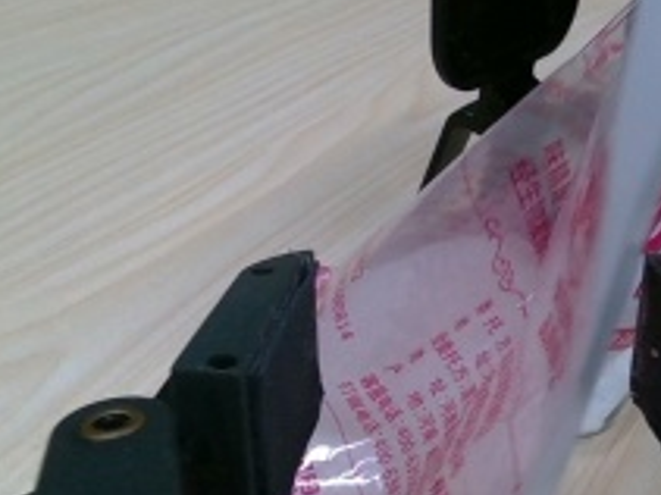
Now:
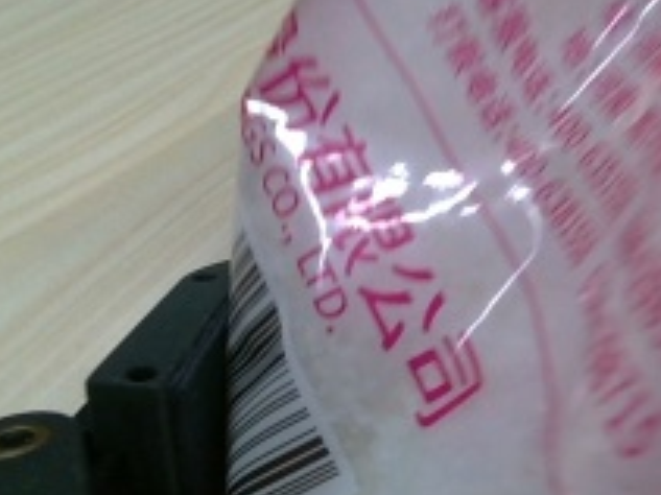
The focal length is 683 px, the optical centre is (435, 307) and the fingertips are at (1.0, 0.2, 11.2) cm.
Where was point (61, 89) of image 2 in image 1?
[141, 159]
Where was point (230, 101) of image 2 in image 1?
[290, 177]
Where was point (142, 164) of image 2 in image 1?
[208, 231]
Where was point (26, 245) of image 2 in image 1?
[108, 301]
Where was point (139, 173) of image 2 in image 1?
[205, 239]
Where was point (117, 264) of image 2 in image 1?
[184, 322]
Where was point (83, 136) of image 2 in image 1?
[159, 203]
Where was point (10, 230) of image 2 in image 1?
[95, 286]
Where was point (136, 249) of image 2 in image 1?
[200, 307]
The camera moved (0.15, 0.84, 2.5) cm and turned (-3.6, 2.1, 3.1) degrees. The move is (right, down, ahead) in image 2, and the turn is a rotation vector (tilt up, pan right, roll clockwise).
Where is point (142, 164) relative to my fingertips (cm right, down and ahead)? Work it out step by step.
Match in image 1: (208, 231)
Lens distortion: small
Without the rotation = (208, 231) rotated by (3.6, -2.1, -3.1) degrees = (173, 199)
Shift in y = 199 - 164 = 35 px
Pixels from centre = 199 - 307 = -108 px
Depth = (focal length × move down - pixels from centre × move ahead) / shift = (683 × 0.84 - (-108) × 2.5) / 35 = (573.72 - (-270)) / 35 = 843.72 / 35 = 24.1 cm
Right of the camera = (x - centre x) × depth / focal length = (142 - 435) × 24.1 / 683 = -10.3 cm
Down from the camera = (y - centre y) × depth / focal length = (164 - 307) × 24.1 / 683 = -5.0 cm
Offset = (right, down, depth) - fingertips = (-10.3, -5.0, 24.1) - (1.0, 0.2, 11.2) = (-11.3, -5.2, 12.9) cm
Between the fingers? no
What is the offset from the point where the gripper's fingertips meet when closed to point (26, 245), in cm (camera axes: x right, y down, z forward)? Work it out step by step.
Match in image 1: (108, 301)
Lens distortion: small
Without the rotation = (108, 301) rotated by (3.6, -2.1, -3.1) degrees = (75, 276)
Shift in x = 75 - 26 = 49 px
Pixels from centre = 75 - 435 = -360 px
Depth = (focal length × move right - pixels from centre × move ahead) / shift = (683 × 0.15 - (-360) × 2.5) / 49 = (102.45 - (-900)) / 49 = 1002.45 / 49 = 20.5 cm
Right of the camera = (x - centre x) × depth / focal length = (26 - 435) × 20.5 / 683 = -12.3 cm
Down from the camera = (y - centre y) × depth / focal length = (245 - 307) × 20.5 / 683 = -1.9 cm
Offset = (right, down, depth) - fingertips = (-12.3, -1.9, 20.5) - (1.0, 0.2, 11.2) = (-13.3, -2.1, 9.3) cm
Between the fingers? no
